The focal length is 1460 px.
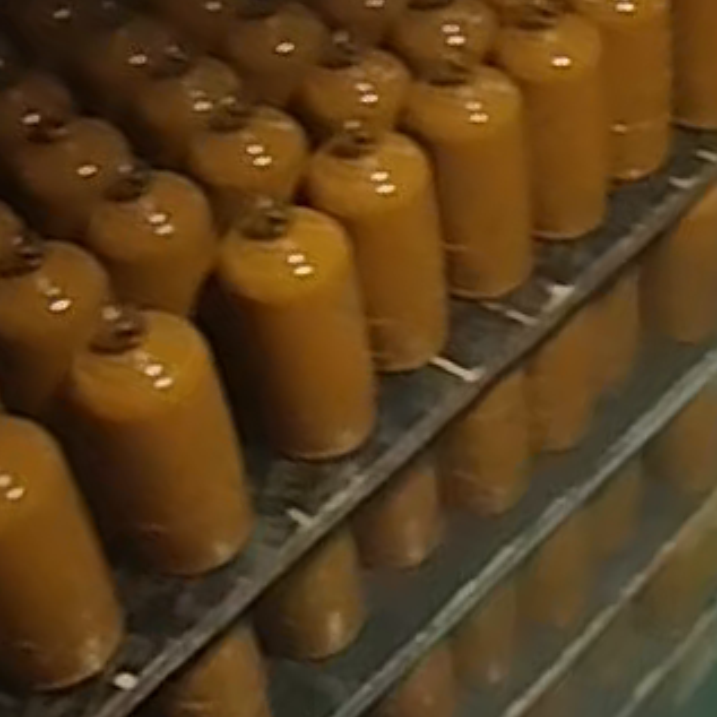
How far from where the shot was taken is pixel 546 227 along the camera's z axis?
1073 millimetres

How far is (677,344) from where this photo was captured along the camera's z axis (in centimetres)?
125.3

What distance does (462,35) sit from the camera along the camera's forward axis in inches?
41.47

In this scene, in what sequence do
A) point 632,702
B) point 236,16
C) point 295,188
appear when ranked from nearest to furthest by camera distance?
point 295,188, point 236,16, point 632,702

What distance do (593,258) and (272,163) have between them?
0.857 ft

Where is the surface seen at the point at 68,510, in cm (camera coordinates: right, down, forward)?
(-15.9, 8.3, 83.0)

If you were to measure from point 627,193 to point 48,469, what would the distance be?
512mm

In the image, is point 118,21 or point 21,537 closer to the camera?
point 21,537

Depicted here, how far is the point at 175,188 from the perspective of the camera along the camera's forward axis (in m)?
0.934

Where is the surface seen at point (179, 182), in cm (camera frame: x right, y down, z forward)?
(-11.4, -11.3, 93.9)

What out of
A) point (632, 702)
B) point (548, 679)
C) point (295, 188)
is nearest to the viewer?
point (295, 188)

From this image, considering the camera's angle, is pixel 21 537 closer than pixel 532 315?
Yes

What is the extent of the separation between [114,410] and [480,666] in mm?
556

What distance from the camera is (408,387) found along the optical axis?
3.325ft

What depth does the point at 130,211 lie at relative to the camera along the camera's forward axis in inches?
36.77

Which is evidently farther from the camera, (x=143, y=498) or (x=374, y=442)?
(x=374, y=442)

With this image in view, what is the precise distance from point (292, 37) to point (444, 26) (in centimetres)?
11.4

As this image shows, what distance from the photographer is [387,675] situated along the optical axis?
1.109m

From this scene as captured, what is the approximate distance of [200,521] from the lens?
3.004ft

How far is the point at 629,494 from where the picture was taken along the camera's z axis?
52.48 inches

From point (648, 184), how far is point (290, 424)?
35.2 centimetres

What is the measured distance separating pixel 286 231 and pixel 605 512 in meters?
0.553

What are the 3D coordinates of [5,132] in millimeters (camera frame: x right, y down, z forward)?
(-251, -162, 1049)
